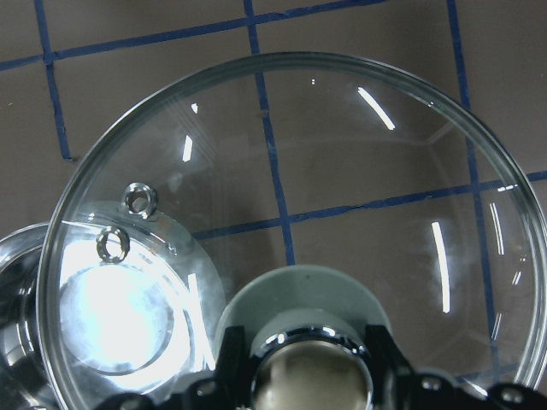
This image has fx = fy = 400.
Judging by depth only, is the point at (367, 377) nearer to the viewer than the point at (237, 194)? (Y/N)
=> Y
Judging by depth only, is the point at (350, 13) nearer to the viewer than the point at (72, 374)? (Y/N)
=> N
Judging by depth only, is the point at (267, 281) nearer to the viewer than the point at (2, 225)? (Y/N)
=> Y
